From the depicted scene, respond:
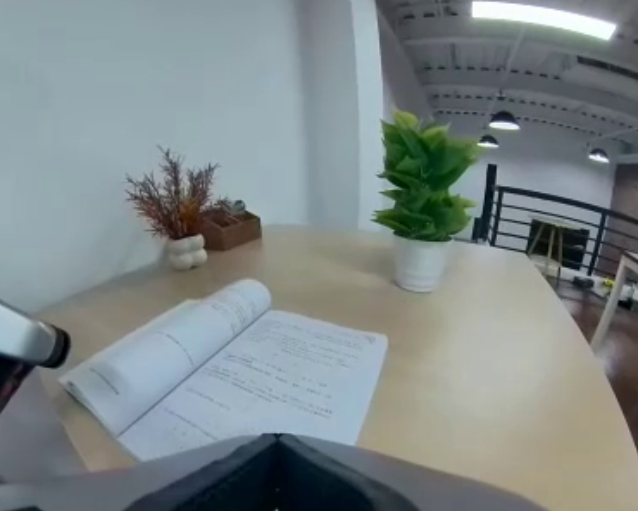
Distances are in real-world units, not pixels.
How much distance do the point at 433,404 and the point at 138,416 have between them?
0.27 meters

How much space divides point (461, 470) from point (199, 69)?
1118 millimetres

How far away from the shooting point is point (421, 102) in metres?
4.75

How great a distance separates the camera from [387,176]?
45.1cm

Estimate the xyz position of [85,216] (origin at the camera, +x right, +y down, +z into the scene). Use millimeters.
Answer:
(-572, -124, 509)

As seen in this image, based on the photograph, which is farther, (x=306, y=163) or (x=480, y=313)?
(x=306, y=163)

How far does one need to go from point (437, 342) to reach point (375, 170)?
4.978 ft

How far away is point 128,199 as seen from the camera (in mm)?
613

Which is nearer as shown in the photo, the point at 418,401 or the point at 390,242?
the point at 418,401

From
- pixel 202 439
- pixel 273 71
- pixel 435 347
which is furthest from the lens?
pixel 273 71

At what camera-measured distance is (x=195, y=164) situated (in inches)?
31.73

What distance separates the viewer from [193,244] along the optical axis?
1.975ft

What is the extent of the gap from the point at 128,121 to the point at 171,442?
2.585 ft

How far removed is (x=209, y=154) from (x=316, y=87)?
0.86m

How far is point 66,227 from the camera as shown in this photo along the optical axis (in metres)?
0.47

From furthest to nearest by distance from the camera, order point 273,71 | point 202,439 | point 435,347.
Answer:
point 273,71, point 435,347, point 202,439

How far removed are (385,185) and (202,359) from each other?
1.87m

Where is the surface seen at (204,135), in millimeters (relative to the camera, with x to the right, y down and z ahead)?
(-374, -421, 821)

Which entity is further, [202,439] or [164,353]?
[164,353]

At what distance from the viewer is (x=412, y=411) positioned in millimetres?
205

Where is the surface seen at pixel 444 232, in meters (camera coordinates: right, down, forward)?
(0.196, -0.040, 0.404)

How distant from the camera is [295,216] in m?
1.38

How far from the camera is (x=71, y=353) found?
267mm
